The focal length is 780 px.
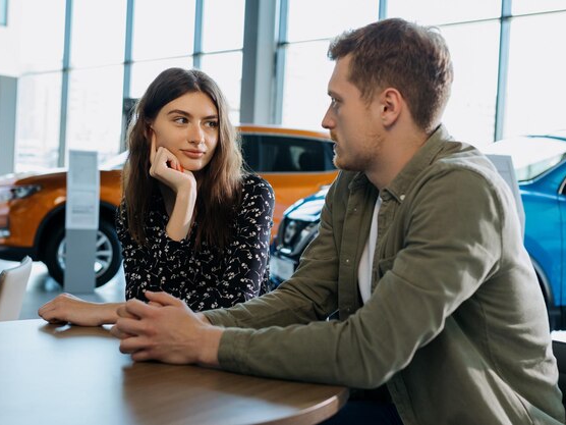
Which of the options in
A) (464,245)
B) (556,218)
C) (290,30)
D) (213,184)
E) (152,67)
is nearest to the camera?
(464,245)

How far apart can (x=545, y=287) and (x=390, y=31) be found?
10.4ft

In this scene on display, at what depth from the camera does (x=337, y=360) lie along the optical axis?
52.8 inches

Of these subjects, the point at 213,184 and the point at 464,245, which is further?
the point at 213,184

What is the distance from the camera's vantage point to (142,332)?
1459 millimetres

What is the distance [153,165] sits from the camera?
8.04ft

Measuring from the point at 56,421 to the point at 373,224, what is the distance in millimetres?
840

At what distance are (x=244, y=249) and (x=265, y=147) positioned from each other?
4.70 metres

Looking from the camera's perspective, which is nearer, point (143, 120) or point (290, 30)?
point (143, 120)

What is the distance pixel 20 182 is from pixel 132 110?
4418 millimetres

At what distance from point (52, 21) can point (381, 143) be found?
14795 mm

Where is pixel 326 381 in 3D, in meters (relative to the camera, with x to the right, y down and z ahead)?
(0.07, 0.29, 1.35)

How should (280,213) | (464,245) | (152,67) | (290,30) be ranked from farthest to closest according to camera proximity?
1. (152,67)
2. (290,30)
3. (280,213)
4. (464,245)

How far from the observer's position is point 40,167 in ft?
52.1

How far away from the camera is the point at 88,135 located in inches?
563

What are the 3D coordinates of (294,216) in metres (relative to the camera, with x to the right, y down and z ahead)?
(0.08, 0.03, 5.21)

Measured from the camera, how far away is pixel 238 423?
3.67ft

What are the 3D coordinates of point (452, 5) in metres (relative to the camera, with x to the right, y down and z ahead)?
(1.76, -2.15, 8.13)

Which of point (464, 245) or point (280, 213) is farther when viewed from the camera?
point (280, 213)

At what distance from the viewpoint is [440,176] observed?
145 cm

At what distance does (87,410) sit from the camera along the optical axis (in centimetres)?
116

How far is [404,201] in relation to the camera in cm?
153

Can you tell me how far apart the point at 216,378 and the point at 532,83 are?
22.1 ft
